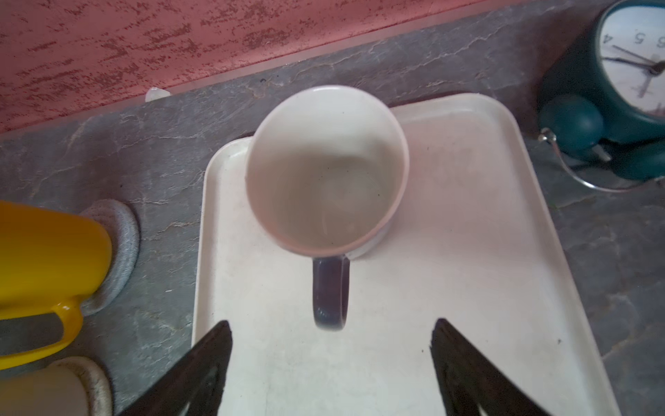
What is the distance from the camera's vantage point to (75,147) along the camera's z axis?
0.291 m

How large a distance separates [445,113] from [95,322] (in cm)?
36.9

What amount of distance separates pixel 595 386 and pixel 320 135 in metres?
0.216

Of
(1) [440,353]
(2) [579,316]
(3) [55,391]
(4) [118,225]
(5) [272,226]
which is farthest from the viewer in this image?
(4) [118,225]

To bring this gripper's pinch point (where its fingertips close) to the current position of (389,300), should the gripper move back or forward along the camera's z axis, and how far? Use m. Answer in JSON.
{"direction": "forward", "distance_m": 0.081}

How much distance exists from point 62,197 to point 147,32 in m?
0.204

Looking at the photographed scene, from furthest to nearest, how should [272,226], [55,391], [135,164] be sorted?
[135,164], [55,391], [272,226]

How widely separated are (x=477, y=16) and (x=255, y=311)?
33.0 cm

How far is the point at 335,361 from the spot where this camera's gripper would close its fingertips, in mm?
97

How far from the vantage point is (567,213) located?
6.67 inches

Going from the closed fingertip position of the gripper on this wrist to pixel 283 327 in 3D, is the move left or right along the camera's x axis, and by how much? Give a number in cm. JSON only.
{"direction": "left", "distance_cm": 3.5}

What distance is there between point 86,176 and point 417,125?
0.371 metres

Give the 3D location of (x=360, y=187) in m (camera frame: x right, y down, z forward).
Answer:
(0.027, -0.011, 0.202)

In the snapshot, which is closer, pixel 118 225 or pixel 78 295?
pixel 78 295

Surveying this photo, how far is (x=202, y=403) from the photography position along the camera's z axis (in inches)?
3.08

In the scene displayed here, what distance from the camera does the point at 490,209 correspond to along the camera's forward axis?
0.178m

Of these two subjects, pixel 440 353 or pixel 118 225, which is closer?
pixel 440 353

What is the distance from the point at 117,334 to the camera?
21.4cm

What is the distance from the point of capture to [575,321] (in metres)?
0.146

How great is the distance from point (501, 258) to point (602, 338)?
69mm

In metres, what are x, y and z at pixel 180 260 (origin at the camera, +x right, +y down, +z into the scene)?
(-0.140, 0.052, 0.221)

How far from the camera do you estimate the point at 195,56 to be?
27.6 cm

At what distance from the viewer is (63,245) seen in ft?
0.610

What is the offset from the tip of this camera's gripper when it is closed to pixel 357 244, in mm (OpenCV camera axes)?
(14, -33, 11)

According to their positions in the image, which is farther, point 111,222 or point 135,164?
point 135,164

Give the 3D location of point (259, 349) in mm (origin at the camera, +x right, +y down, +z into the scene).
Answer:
(-54, 108, 184)

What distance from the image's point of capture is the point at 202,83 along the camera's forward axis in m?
0.295
